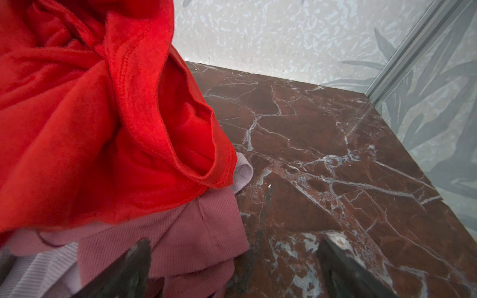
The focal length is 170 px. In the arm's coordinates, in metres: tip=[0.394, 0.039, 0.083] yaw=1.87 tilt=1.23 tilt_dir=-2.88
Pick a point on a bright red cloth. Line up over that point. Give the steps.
Bright red cloth: pixel (116, 146)
Spot straight below the gripper: (224, 263)
Gap right in the image: about -0.077 m
Gap up in the image: about 0.050 m
Image right, in the arm's axes = (cos(yaw), sin(yaw)) = (cos(1.87), sin(1.87)) = (-0.295, 0.956)
Image up, in the arm's axes = (-sin(yaw), cos(yaw)) = (-0.956, -0.295)
Move = gap right * image right + gap up * image up = -0.077 * (-0.295, 0.956) + 0.050 * (-0.956, -0.295) = (-0.025, -0.088) m
Target = tip + move = (0.394, 0.039) + (-0.025, -0.088) = (0.369, -0.049) m
Length of the move = sqrt((-0.025)^2 + (-0.088)^2) = 0.091 m
Lined up before the move (within 0.02 m)? 0.091 >= 0.02, so no
